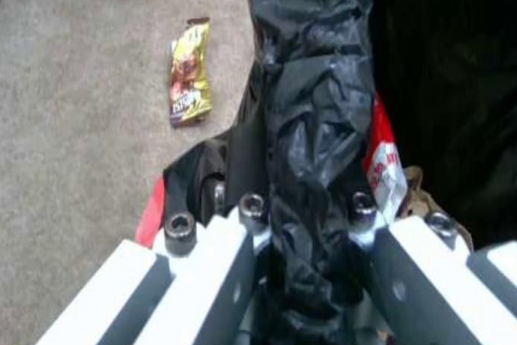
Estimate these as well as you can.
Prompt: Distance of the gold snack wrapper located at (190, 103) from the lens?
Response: It's 0.645 m away.

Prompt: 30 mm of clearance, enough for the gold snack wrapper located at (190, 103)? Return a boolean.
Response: False

